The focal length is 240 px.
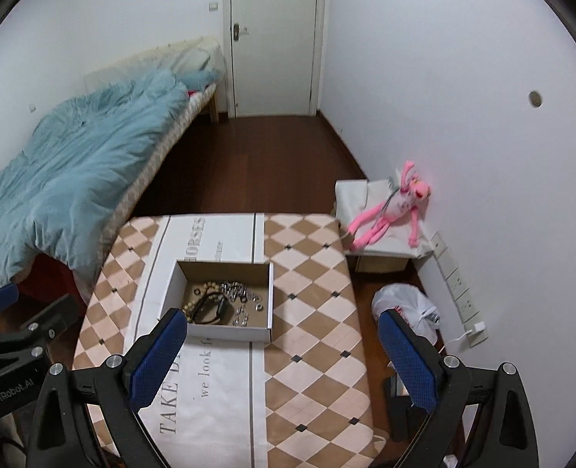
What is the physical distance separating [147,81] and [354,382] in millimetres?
2077

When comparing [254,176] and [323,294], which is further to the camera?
[254,176]

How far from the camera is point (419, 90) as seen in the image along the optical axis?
73.4 centimetres

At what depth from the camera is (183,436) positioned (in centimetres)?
24.1

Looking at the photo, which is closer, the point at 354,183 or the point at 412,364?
the point at 412,364

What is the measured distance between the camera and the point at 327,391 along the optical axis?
12.38 inches

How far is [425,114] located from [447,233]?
0.467 meters

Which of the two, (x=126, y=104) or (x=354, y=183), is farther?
(x=126, y=104)

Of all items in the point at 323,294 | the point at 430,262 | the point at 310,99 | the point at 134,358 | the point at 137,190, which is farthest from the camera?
the point at 310,99

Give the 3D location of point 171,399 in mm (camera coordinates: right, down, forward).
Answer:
(-189, 266, 282)

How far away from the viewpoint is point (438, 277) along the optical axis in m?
0.763

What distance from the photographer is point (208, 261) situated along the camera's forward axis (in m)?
0.396

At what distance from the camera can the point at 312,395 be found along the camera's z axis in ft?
1.017

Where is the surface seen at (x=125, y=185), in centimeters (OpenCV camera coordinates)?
(-51.3, -15.9, 61.6)

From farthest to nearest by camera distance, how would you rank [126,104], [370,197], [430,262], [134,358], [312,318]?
[126,104] → [370,197] → [430,262] → [312,318] → [134,358]

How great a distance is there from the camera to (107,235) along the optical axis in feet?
1.786

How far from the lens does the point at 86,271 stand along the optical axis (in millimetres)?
427

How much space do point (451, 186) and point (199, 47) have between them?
2204 mm

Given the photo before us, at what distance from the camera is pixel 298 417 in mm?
284

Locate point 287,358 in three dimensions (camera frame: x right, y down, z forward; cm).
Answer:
(0.0, 20.4, 35.3)

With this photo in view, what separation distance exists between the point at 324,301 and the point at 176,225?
39.7cm

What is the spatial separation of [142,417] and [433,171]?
109.1 centimetres

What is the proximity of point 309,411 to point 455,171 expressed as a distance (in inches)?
31.69
